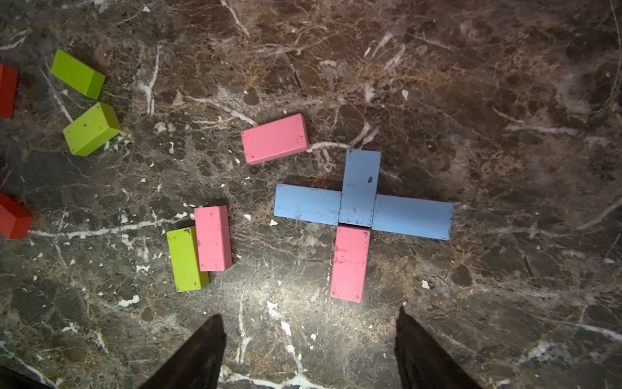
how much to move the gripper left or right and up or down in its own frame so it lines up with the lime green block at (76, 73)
It's 261 millimeters left and 97 millimeters up in the gripper's frame.
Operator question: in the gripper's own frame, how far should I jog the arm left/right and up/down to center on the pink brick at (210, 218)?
The in-plane displacement from the gripper axis to the pink brick at (210, 218) amounts to 98 millimeters left and 23 millimeters down.
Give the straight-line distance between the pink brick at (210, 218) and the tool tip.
About 158 millimeters straight-line.
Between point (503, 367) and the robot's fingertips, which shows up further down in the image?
Point (503, 367) is further down in the image.
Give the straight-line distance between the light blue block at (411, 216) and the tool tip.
About 125 millimeters straight-line.
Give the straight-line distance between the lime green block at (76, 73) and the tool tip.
About 350 millimeters straight-line.
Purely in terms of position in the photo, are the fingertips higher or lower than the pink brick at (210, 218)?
In the photo, the fingertips appear lower than the pink brick at (210, 218).
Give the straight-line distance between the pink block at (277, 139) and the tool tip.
About 149 millimeters straight-line.
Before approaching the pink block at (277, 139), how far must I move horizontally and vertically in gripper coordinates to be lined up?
In the end effector's frame, pointing the fingers straight at the pink block at (277, 139) calls for a shift of 30 millimeters left and 44 millimeters up.
